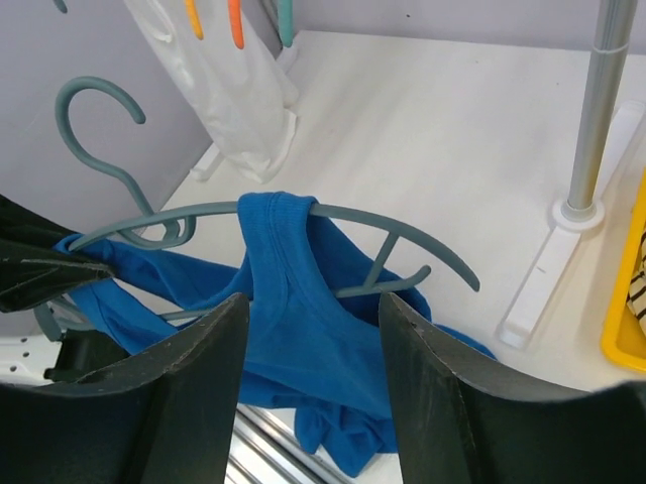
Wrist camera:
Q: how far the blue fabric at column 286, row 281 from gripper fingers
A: 4.1in
